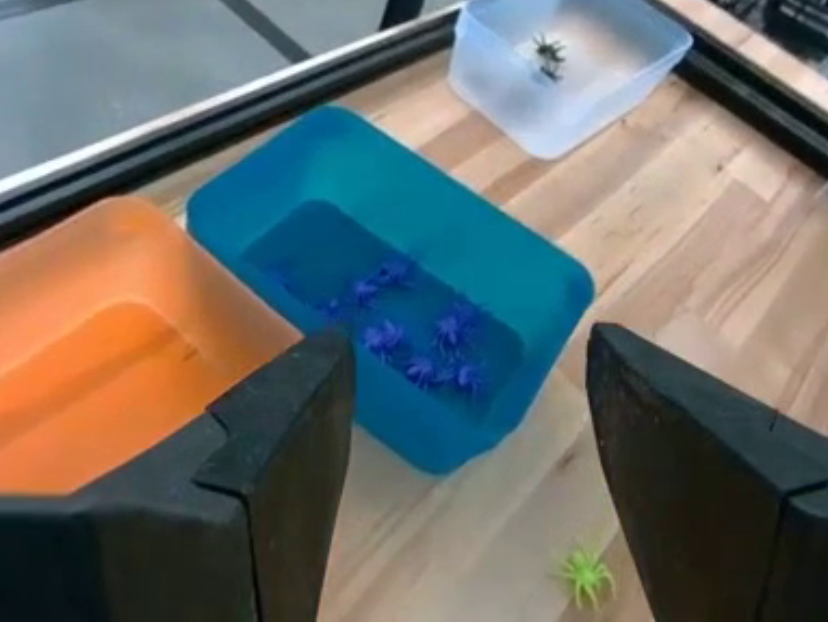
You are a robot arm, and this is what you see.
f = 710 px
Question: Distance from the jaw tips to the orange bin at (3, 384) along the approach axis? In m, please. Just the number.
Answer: 0.177

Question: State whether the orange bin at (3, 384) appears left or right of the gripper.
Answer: left

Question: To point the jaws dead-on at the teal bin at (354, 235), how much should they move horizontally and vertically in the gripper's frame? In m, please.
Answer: left by 0.048; down by 0.090

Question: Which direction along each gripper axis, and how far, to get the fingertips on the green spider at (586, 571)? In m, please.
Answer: right by 0.072; down by 0.211; forward by 0.166

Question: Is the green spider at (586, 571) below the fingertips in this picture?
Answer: yes

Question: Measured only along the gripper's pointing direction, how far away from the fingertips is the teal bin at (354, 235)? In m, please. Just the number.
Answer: 0.308

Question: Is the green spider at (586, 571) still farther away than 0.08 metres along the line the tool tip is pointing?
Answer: yes

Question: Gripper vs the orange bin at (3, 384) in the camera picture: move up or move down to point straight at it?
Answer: down

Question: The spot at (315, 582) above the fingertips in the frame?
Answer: no

